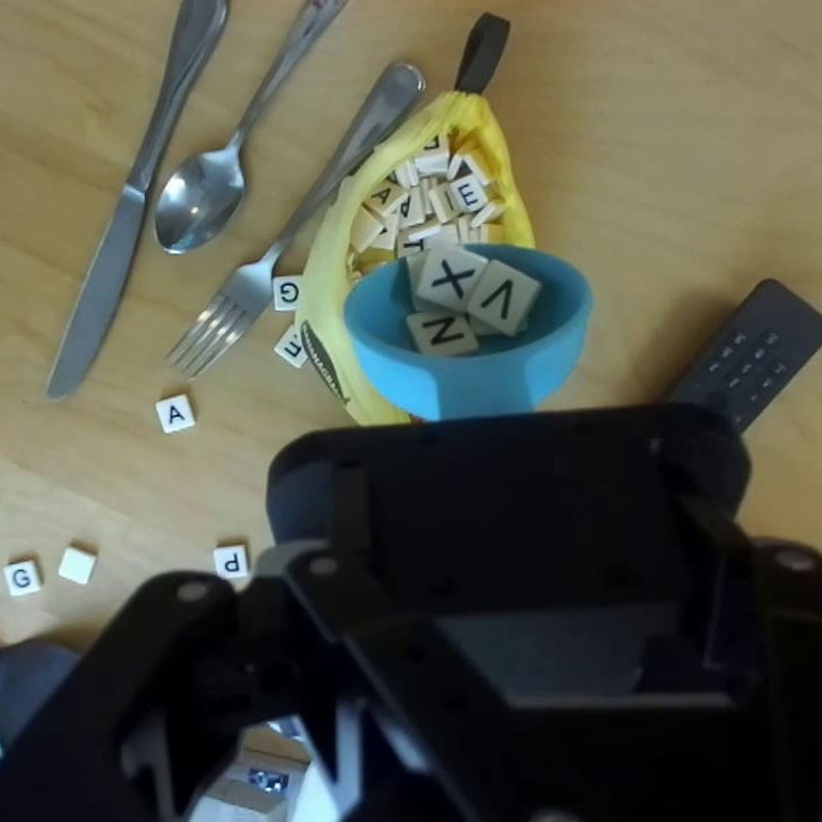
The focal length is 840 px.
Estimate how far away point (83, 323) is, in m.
0.491
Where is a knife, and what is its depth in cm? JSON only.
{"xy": [112, 251], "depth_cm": 48.4}
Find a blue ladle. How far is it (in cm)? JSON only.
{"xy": [467, 389], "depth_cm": 19.9}
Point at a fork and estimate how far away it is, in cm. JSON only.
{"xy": [248, 295], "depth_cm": 48.1}
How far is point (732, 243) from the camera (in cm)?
45.5
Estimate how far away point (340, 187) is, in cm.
45.2
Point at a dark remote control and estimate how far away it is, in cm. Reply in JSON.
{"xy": [751, 353], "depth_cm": 43.3}
